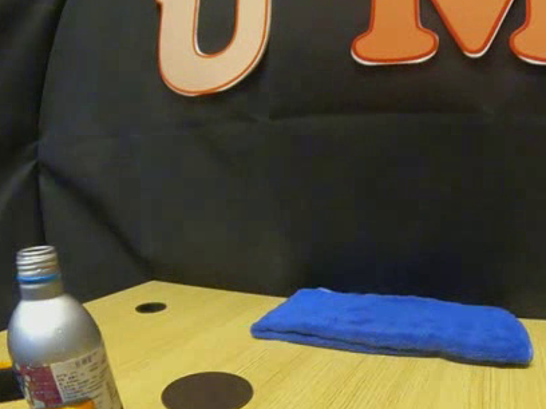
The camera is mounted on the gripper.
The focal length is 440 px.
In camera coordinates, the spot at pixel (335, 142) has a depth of 0.67 meters.
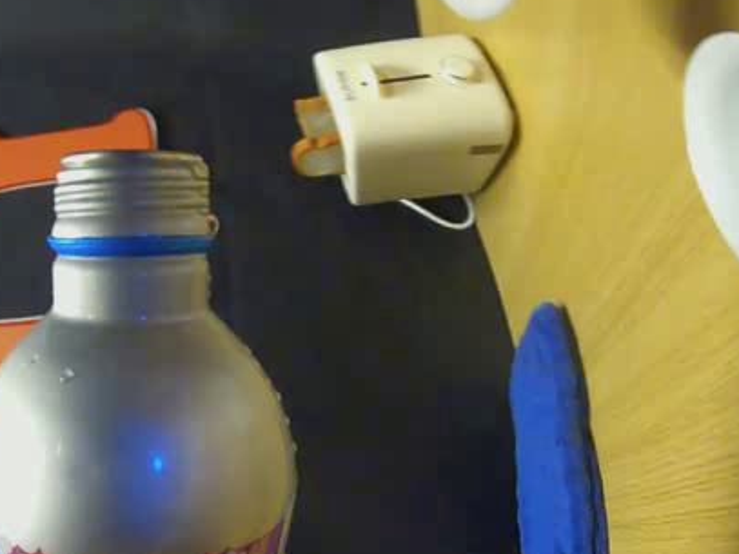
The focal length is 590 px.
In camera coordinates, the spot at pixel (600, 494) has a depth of 0.37 meters.
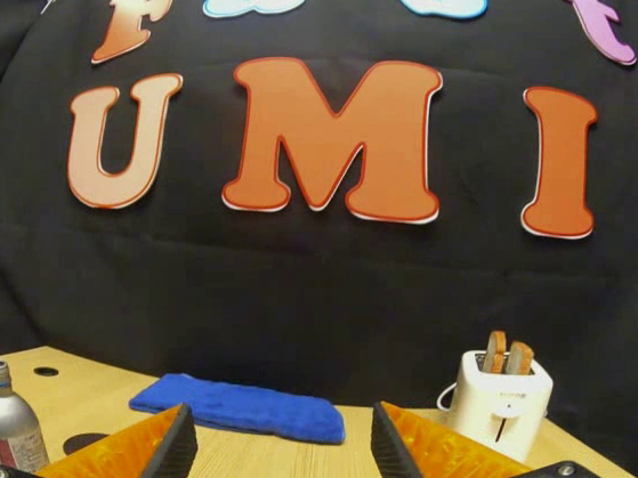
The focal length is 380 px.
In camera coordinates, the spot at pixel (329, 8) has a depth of 0.66 meters.
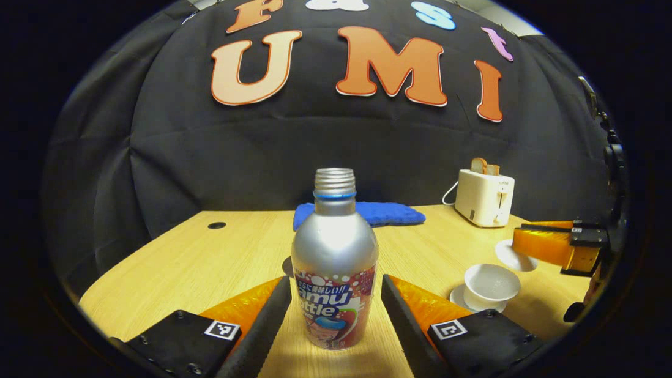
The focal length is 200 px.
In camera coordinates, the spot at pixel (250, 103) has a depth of 0.44 meters.
